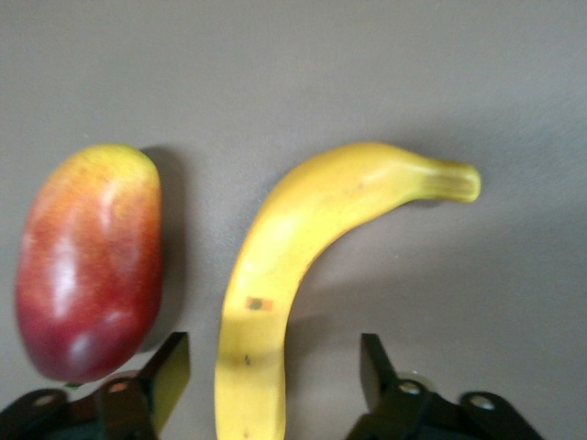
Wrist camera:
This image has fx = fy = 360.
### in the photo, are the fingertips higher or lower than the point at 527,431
In the photo, the fingertips appear higher than the point at 527,431.

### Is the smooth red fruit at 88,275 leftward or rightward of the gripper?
Left, judging by the image.

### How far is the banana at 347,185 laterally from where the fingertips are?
It's 1.2in to the right.

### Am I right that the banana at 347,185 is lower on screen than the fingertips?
No.

